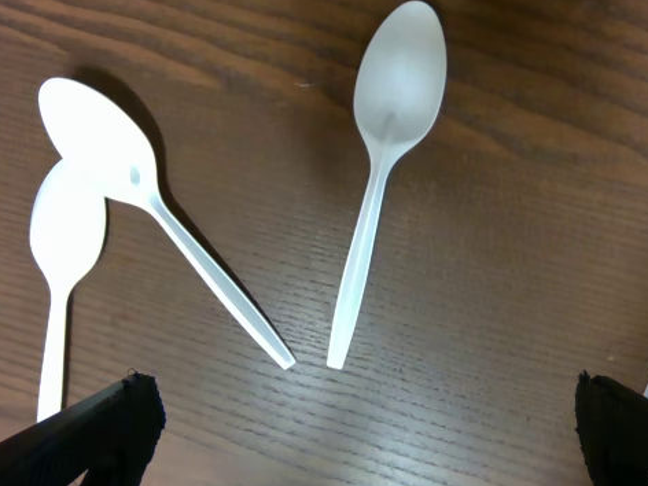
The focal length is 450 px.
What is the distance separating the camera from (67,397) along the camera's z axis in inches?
9.77

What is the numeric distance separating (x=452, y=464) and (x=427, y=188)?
141 millimetres

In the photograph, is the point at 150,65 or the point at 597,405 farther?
the point at 150,65

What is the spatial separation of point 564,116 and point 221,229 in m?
0.17

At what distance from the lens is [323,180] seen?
8.26 inches

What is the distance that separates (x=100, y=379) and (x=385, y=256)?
0.534 feet

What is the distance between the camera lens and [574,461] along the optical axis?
21.3cm

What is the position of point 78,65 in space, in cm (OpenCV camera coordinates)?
(-11.4, -8.3, 21.8)

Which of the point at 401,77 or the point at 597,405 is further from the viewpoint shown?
the point at 401,77

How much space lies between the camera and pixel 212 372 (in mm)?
234

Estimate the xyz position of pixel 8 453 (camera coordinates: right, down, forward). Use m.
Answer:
(-0.043, 0.029, 0.065)

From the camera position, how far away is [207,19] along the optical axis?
8.12 inches

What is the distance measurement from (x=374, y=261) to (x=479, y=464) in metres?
0.12

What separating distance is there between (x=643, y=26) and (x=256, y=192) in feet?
0.61

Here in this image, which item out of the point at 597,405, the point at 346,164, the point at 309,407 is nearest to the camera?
the point at 597,405

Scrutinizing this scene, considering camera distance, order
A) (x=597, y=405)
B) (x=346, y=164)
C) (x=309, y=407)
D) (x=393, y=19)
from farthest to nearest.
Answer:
1. (x=309, y=407)
2. (x=346, y=164)
3. (x=393, y=19)
4. (x=597, y=405)

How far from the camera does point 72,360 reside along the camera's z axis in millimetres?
244

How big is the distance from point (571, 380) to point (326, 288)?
129mm

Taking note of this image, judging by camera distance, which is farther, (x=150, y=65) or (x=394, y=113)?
(x=150, y=65)

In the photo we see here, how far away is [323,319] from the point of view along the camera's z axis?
0.22 m

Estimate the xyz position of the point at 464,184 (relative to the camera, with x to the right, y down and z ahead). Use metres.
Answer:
(0.065, -0.027, 0.201)

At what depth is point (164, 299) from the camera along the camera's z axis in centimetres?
23.1

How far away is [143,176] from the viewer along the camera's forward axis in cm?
21.4
